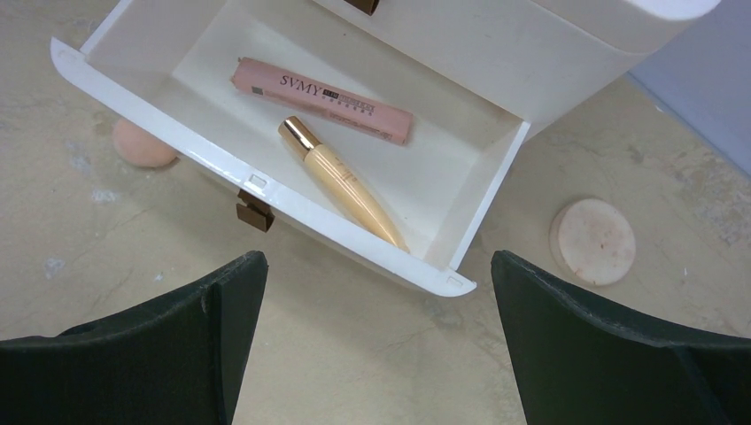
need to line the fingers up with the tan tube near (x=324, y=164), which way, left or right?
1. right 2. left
2. left
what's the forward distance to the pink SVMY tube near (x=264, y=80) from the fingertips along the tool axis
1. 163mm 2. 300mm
1. 163mm
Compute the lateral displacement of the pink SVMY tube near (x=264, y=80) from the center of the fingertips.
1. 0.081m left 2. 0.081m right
1. 0.081m left
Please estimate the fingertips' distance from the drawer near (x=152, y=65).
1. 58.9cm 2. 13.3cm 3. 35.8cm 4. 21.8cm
4. 21.8cm
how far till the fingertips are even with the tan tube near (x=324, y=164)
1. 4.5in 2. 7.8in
1. 4.5in
